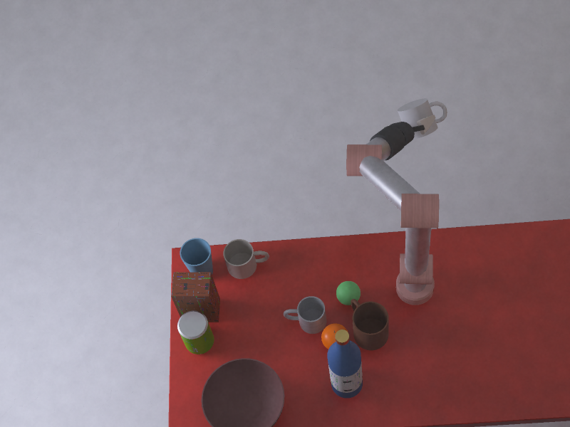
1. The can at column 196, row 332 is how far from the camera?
From the viewpoint of this photo, the can at column 196, row 332 is 245 cm away.
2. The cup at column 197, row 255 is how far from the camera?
From the viewpoint of this photo, the cup at column 197, row 255 is 263 cm away.
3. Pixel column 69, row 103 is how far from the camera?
From the viewpoint of this photo, pixel column 69, row 103 is 397 cm away.
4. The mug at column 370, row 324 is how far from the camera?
From the viewpoint of this photo, the mug at column 370, row 324 is 254 cm away.
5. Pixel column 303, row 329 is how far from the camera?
From the viewpoint of this photo, pixel column 303, row 329 is 254 cm away.
